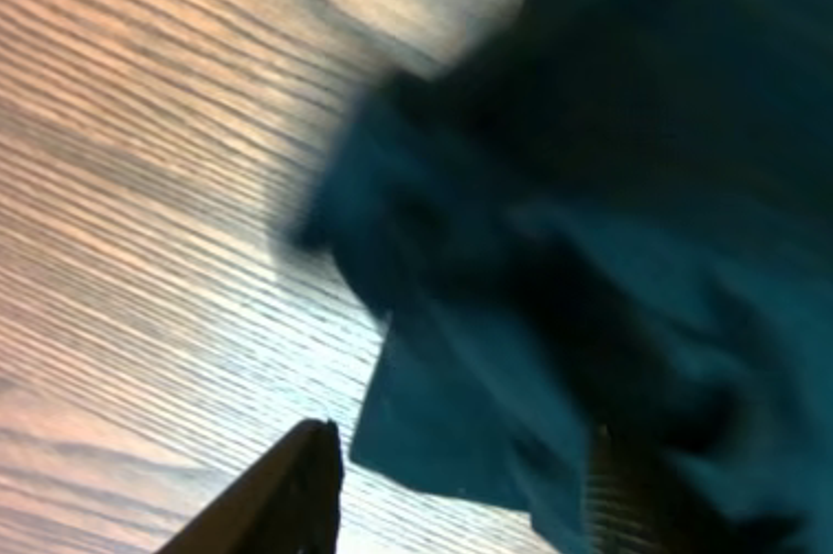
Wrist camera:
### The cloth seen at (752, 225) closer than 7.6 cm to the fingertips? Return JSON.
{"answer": false}

